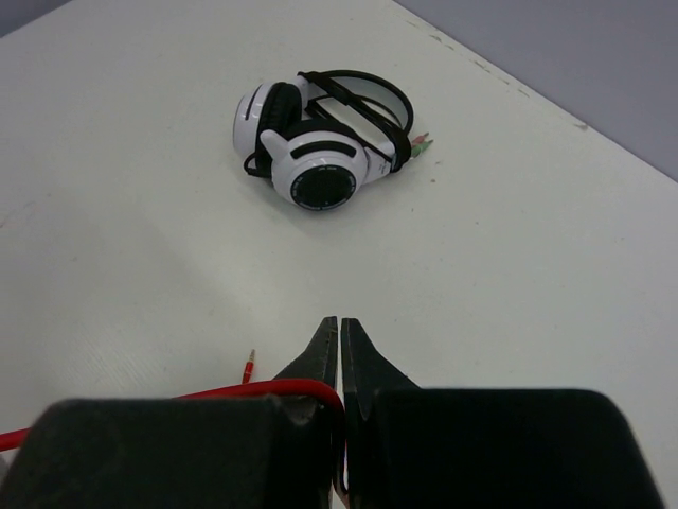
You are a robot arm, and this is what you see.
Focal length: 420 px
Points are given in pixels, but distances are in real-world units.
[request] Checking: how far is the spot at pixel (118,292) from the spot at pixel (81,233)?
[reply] Roughly 0.08 meters.
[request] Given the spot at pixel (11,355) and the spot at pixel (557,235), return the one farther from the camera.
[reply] The spot at pixel (557,235).
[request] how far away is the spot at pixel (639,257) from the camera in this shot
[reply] Roughly 0.45 meters.
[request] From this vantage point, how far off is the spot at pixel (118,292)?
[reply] Roughly 0.42 meters.
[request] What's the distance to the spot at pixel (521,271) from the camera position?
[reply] Roughly 0.44 meters.
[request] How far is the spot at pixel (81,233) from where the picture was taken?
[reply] Roughly 0.44 meters.
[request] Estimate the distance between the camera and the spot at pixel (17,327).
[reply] Roughly 0.40 meters.
